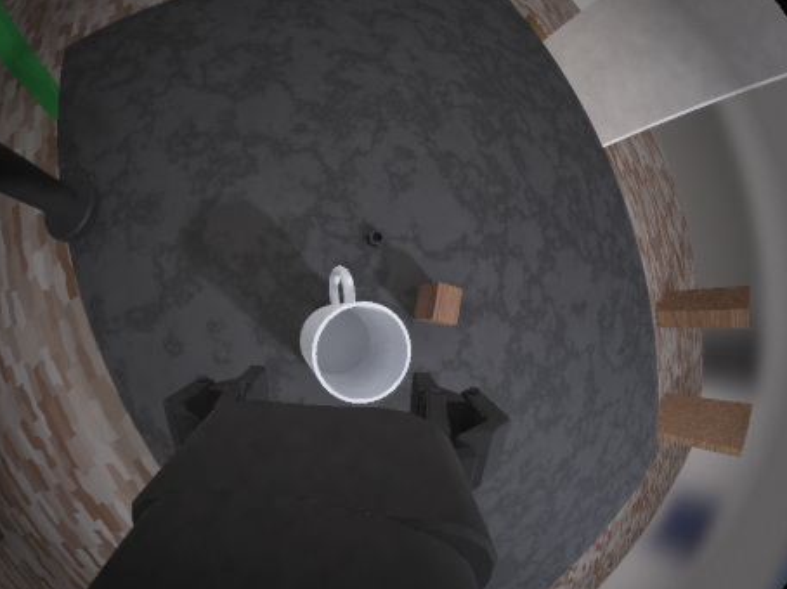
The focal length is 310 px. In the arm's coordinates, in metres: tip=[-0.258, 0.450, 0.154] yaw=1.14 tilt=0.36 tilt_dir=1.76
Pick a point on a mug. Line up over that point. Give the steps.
Mug: pixel (356, 345)
Spot straight below the gripper: (298, 343)
Offset right in the picture ≈ 0.069 m
Offset up in the picture ≈ -0.001 m
Picture right, in the arm's axes = (cos(yaw), sin(yaw)) = (cos(1.14), sin(1.14)) = (0.418, 0.909)
Picture up, in the arm's axes = (-sin(yaw), cos(yaw)) = (-0.909, 0.418)
Move = offset right × picture right + offset up × picture up = 0.069 × (0.418, 0.909) + (-0.001) × (-0.909, 0.418) = (0.030, 0.062) m
Target = tip + move = (-0.258, 0.450) + (0.030, 0.062) = (-0.228, 0.512) m
Length of the move = √(0.030² + 0.062²) = 0.069 m
Already lined up (within 0.02 m)? 0.069 ≥ 0.02, so no
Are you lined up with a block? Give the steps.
Block: pixel (437, 304)
Spot straight below the gripper: (298, 343)
Offset right in the picture ≈ 0.151 m
Offset up in the picture ≈ 0.050 m
Picture right, in the arm's axes = (cos(yaw), sin(yaw)) = (cos(1.14), sin(1.14)) = (0.418, 0.909)
Picture up, in the arm's axes = (-sin(yaw), cos(yaw)) = (-0.909, 0.418)
Move = offset right × picture right + offset up × picture up = 0.151 × (0.418, 0.909) + 0.050 × (-0.909, 0.418) = (0.018, 0.158) m
Target = tip + move = (-0.258, 0.450) + (0.018, 0.158) = (-0.240, 0.608) m
Length of the move = √(0.018² + 0.158²) = 0.159 m
Lined up (within 0.02 m)? 0.159 ≥ 0.02, so no
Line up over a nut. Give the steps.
Nut: pixel (380, 234)
Spot straight below the gripper: (298, 343)
Offset right in the picture ≈ 0.094 m
Offset up in the picture ≈ 0.133 m
Picture right, in the arm's axes = (cos(yaw), sin(yaw)) = (cos(1.14), sin(1.14)) = (0.418, 0.909)
Picture up, in the arm's axes = (-sin(yaw), cos(yaw)) = (-0.909, 0.418)
Move = offset right × picture right + offset up × picture up = 0.094 × (0.418, 0.909) + 0.133 × (-0.909, 0.418) = (-0.082, 0.141) m
Target = tip + move = (-0.258, 0.450) + (-0.082, 0.141) = (-0.340, 0.591) m
Length of the move = √((-0.082)² + 0.141²) = 0.163 m
Already lined up (within 0.02 m)? 0.163 ≥ 0.02, so no
